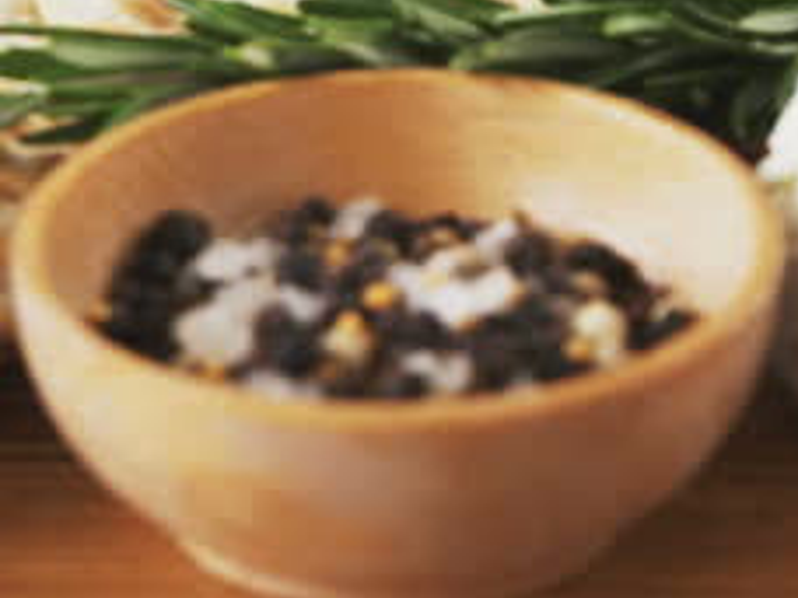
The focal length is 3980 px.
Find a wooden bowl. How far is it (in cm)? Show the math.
Position in the image: (393, 456)
Edge pixels: (29, 358), (771, 316)
Size in the image = sqrt((771 - 29)**2 + (358 - 316)**2) = 743 px
Real size ~ 7.9 cm
Distance from the camera = focal length * real size / size in the image = 3980 * 7.9 / 743 = 42.3 cm
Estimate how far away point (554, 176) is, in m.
0.455
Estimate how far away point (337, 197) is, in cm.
45.8
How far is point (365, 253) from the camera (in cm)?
43.8
